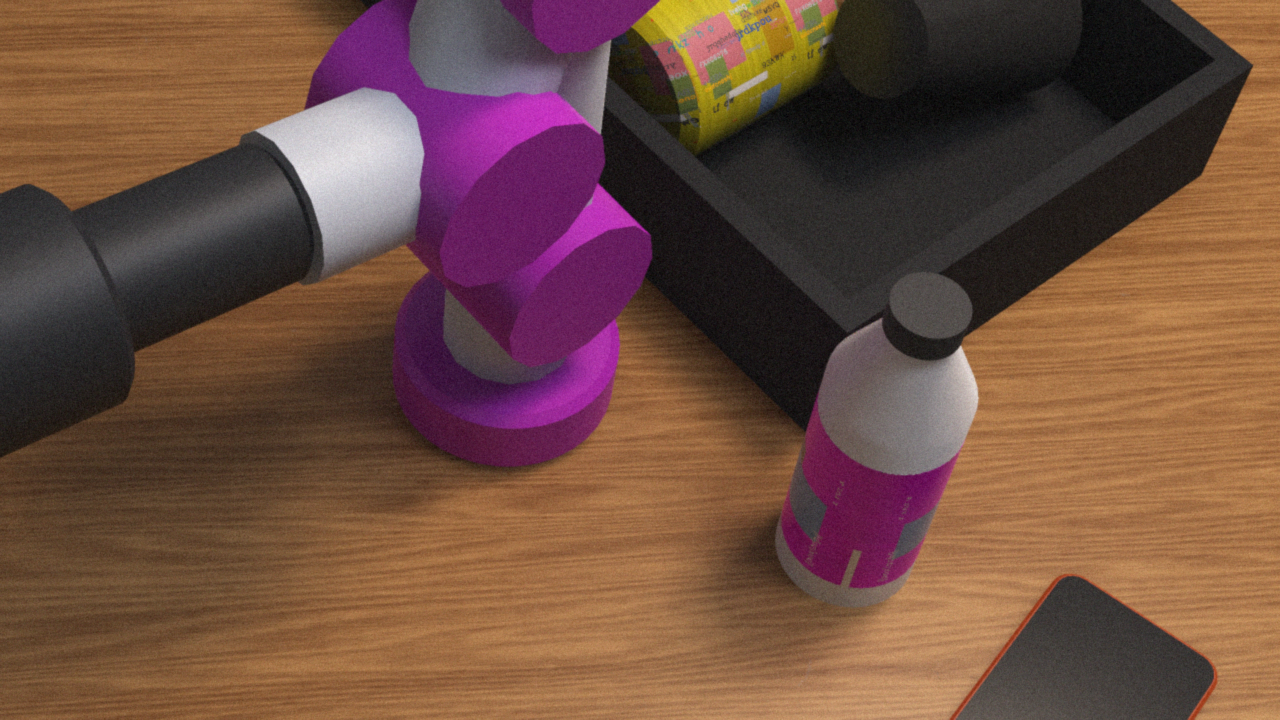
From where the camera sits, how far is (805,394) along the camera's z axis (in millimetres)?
954

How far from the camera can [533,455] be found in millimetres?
932

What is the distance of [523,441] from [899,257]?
21.2cm

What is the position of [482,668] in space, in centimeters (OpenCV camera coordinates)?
(-6.1, 11.9, 88.2)

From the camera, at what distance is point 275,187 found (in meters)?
0.723

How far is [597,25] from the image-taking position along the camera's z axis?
2.449 feet

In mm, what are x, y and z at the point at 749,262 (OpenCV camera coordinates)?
(45, -40, 938)

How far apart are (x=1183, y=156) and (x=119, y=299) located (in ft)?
1.811

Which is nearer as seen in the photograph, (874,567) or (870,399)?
(870,399)

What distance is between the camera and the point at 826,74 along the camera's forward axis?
1.048 m

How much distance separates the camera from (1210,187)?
3.557 feet

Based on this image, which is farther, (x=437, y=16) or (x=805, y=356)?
(x=805, y=356)

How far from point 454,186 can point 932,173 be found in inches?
15.02

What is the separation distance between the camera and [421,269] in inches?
39.25

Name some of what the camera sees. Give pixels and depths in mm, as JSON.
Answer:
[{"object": "bottle", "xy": [880, 447], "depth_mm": 832}]

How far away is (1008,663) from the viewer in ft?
2.960

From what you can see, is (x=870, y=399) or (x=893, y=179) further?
(x=893, y=179)

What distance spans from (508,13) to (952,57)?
324 millimetres
